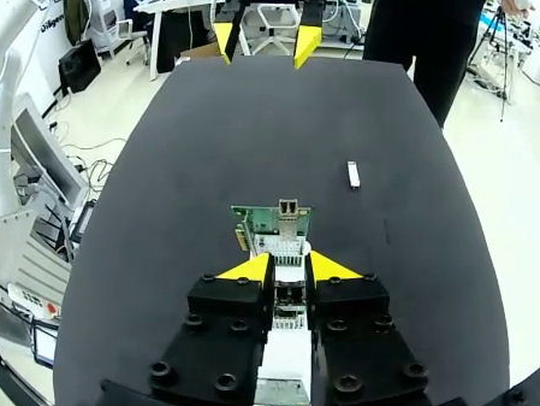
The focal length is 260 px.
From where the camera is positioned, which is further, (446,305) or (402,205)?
(402,205)

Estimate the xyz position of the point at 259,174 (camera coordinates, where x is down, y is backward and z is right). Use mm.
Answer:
(-46, -410, -18)

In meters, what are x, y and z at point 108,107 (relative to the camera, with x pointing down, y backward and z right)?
(-0.820, -1.951, -1.571)

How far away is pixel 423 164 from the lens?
1.272ft

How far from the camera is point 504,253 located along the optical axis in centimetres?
96.3

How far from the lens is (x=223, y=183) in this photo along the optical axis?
406 mm

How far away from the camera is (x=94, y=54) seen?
2.267 metres

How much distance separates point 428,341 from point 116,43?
4118 mm

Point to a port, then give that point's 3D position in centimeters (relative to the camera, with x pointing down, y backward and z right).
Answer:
(284,209), at (0.5, -19.4, 1.1)

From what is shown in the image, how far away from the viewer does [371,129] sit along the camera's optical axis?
0.444 meters

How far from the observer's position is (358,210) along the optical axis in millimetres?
358

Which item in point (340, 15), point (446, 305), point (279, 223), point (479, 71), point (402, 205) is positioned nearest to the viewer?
point (279, 223)

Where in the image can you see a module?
(286,346)

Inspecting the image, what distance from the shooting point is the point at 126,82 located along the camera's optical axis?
2.173m

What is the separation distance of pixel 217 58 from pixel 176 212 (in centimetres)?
51.2

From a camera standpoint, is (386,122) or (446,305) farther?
(386,122)

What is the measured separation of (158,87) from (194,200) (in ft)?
7.049

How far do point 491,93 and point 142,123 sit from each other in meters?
3.088

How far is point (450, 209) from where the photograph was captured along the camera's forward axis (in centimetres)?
33.5
